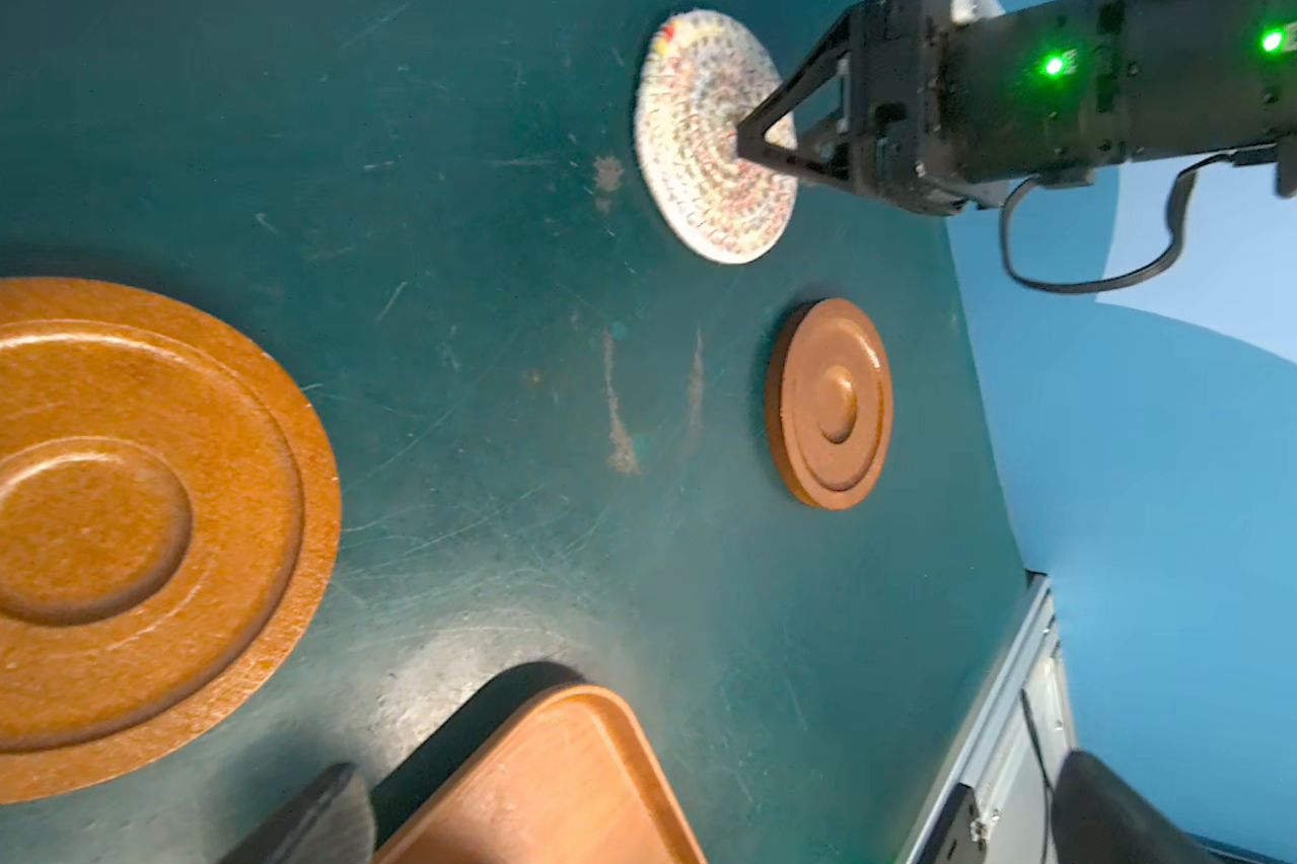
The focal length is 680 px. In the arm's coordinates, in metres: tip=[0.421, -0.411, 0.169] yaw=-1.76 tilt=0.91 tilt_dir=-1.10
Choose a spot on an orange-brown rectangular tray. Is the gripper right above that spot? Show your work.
Orange-brown rectangular tray: pixel (556, 811)
Where the gripper would land: (330, 593)
Gap right in the picture ≈ 0.078 m
Gap up in the picture ≈ -0.087 m
Picture right, in the arm's axes = (cos(yaw), sin(yaw)) = (cos(-1.76), sin(-1.76)) = (-0.188, -0.982)
Picture up, in the arm's axes = (-sin(yaw), cos(yaw)) = (0.982, -0.188)
Move = gap right · picture right + gap up · picture up = 0.078 · (-0.188, -0.982) + (-0.087) · (0.982, -0.188) = (-0.100, -0.060) m
Goal = tip + move = (0.421, -0.411) + (-0.100, -0.060) = (0.321, -0.471) m
Length of the move = √((-0.100)² + (-0.060)²) = 0.117 m
Lined up (within 0.02 m)? 0.117 ≥ 0.02, so no
